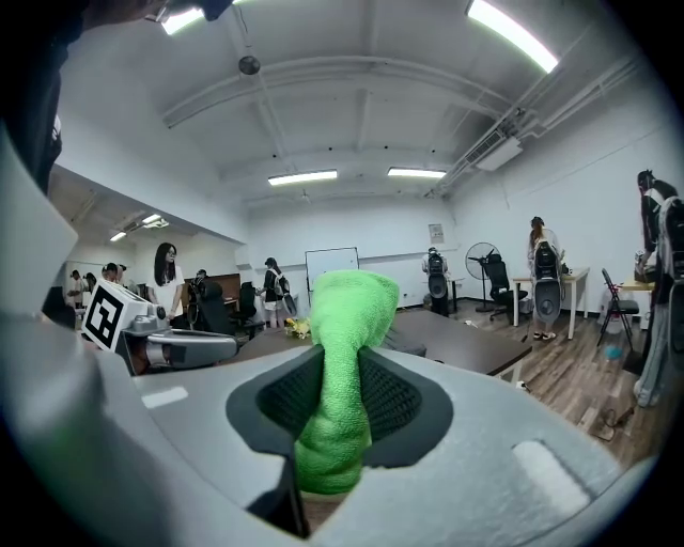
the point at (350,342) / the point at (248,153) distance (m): 3.48
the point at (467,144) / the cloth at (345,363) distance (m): 4.25
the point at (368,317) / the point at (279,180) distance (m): 2.96
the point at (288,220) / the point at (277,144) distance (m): 1.93
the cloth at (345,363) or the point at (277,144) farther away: point at (277,144)
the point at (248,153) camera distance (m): 2.29
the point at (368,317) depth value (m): 0.10
